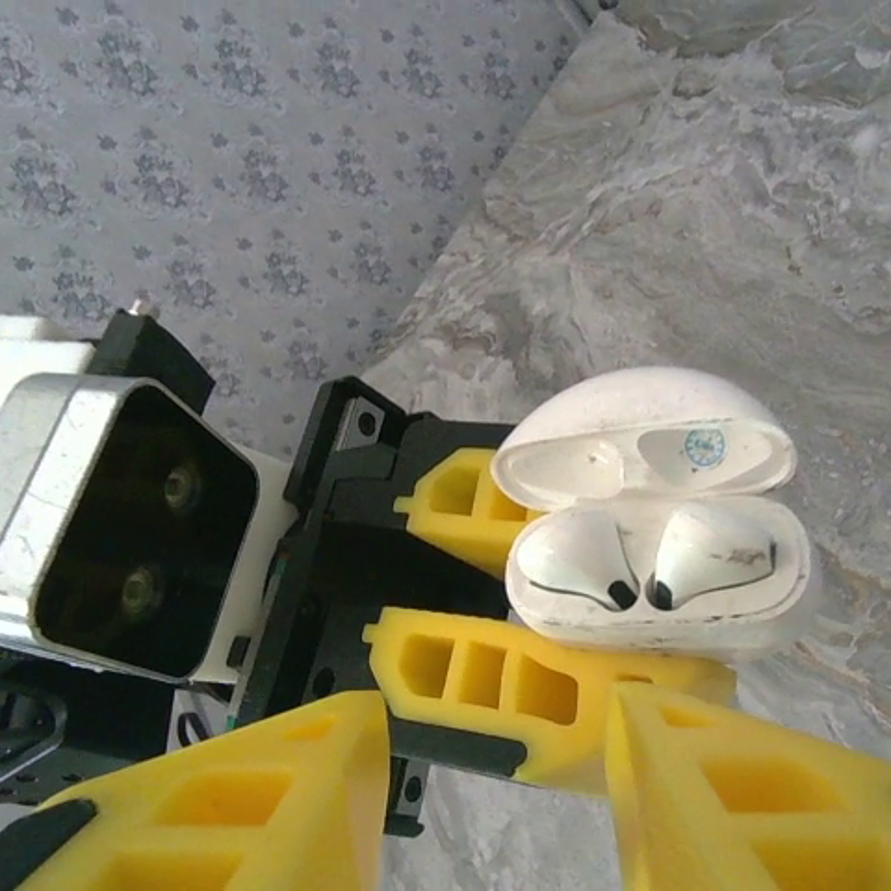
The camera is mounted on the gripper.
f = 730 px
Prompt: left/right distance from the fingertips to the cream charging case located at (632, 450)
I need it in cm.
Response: 2 cm right

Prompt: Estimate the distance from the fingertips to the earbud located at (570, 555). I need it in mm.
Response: 31 mm

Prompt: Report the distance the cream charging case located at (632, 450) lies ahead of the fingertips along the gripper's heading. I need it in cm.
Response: 3 cm

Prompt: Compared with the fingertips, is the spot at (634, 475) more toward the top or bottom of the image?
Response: top

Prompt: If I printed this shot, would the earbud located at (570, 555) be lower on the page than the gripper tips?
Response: no

